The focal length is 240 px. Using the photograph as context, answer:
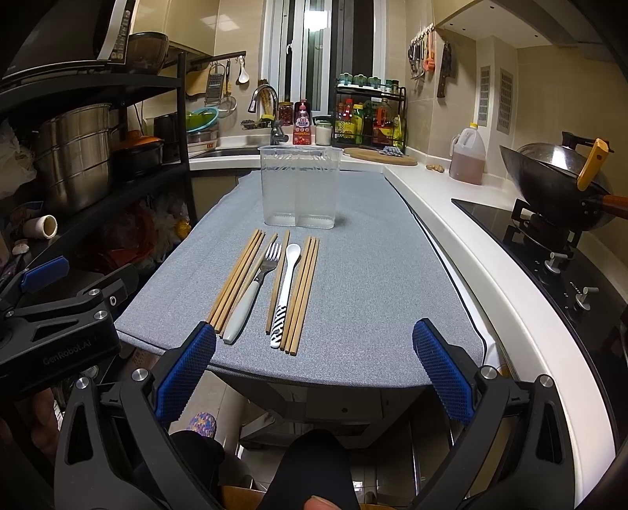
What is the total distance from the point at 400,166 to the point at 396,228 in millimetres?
545

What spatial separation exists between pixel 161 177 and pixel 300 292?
29.56 inches

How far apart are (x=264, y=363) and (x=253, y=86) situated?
1.51 meters

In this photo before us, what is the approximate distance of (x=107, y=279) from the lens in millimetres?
103

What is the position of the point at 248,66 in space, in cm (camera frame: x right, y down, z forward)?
(-39.9, -116.2, 108.6)

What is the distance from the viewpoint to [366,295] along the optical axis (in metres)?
0.31

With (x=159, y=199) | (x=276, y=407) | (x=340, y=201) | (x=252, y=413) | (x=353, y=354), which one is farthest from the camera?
(x=159, y=199)

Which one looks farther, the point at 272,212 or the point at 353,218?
the point at 353,218

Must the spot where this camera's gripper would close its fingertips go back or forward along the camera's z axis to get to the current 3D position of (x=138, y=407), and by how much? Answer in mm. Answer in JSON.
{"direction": "back", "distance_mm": 81}

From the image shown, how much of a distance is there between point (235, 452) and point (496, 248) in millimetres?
1046

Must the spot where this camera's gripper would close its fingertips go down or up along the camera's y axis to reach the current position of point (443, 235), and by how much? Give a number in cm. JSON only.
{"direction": "up", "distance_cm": 7.6}

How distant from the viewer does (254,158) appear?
0.88 metres

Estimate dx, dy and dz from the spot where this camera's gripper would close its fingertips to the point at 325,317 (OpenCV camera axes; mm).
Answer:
(13, 33, 147)

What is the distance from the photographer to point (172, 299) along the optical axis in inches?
11.07

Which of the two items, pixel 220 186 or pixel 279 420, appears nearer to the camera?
pixel 279 420

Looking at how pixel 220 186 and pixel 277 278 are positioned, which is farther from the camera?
pixel 220 186

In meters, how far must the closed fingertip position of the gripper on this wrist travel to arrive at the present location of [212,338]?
0.06

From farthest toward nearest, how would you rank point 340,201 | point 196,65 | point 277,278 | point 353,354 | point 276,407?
point 196,65 > point 340,201 > point 276,407 > point 277,278 > point 353,354

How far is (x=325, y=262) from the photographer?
0.37 metres

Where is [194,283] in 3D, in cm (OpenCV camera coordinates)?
(-17.1, 3.7, 31.4)

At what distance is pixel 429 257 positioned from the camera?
1.281 ft

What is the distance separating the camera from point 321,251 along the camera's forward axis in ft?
1.30

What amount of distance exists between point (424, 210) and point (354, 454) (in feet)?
2.74

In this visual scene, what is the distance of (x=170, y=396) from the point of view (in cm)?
6.2

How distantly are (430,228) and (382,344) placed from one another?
0.995 ft

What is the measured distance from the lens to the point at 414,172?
796 mm

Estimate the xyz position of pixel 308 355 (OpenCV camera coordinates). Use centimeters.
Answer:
(-0.5, 9.9, 22.9)
